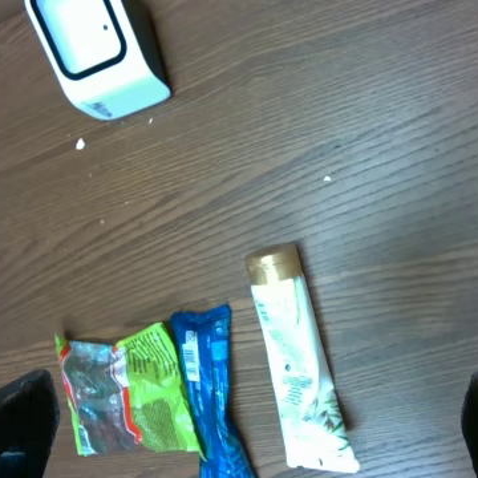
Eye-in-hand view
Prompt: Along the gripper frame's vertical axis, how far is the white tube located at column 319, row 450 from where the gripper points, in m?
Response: down: 0.262 m

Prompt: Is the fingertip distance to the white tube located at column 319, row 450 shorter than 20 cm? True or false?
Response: false

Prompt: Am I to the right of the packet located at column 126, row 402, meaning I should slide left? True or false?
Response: true

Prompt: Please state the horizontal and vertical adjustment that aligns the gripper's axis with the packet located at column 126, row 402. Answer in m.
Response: left: 0.143 m / down: 0.284 m

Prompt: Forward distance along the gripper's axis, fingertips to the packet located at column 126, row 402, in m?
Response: 0.274 m

